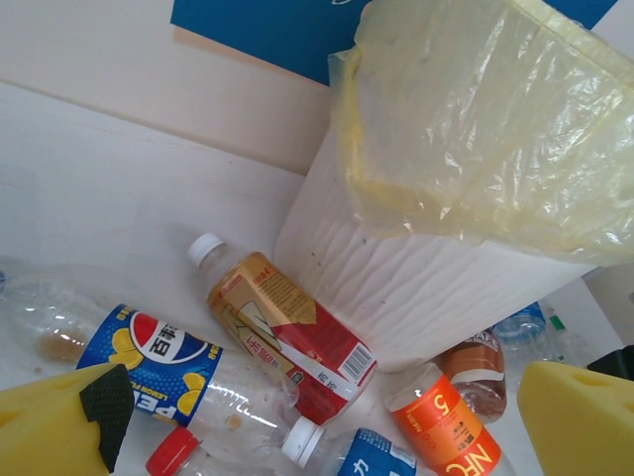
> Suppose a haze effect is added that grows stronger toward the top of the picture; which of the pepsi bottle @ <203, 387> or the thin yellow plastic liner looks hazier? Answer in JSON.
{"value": "the thin yellow plastic liner"}
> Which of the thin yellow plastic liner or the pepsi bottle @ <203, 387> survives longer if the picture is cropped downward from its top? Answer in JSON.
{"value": "the pepsi bottle"}
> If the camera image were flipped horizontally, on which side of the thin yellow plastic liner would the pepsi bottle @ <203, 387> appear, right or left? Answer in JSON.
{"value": "right"}
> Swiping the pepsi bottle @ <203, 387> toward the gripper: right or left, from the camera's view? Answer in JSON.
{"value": "right"}
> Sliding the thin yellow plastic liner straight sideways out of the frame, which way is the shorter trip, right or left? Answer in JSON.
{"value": "right"}
